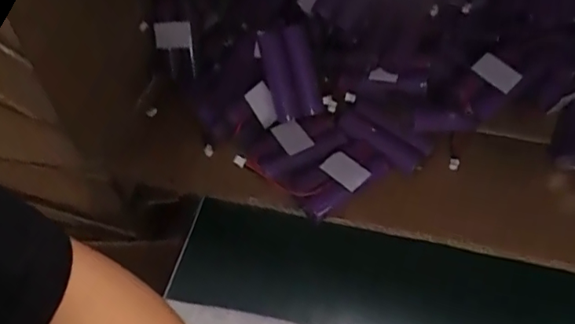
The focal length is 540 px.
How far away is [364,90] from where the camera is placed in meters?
0.398

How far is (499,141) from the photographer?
0.412 metres

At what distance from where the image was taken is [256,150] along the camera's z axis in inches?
14.89

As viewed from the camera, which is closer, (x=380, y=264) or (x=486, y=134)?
(x=380, y=264)

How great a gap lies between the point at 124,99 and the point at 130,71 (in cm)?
2.8

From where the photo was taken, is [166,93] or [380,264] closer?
[380,264]

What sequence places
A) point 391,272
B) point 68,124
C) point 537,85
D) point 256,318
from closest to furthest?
point 256,318 → point 391,272 → point 537,85 → point 68,124

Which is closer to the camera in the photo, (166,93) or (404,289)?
(404,289)

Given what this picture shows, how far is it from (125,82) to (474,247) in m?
0.316

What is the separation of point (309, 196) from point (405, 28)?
0.479 ft

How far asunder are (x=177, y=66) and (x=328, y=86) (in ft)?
0.434

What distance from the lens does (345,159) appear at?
365 mm

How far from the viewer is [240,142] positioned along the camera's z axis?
0.385 meters

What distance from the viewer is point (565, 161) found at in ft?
1.259

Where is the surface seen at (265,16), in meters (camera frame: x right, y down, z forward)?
(-0.017, -0.108, 0.401)

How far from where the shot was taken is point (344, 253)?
37.2 centimetres

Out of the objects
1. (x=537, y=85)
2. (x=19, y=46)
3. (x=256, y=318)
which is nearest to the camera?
(x=256, y=318)

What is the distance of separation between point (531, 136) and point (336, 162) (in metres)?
0.155

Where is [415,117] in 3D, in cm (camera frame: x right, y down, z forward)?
(8.8, -3.1, 37.0)

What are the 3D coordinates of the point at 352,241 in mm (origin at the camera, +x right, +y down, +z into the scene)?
(44, 54, 367)

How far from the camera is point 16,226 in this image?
10.08 inches

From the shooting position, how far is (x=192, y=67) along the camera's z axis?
0.436 metres

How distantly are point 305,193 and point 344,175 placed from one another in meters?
0.029
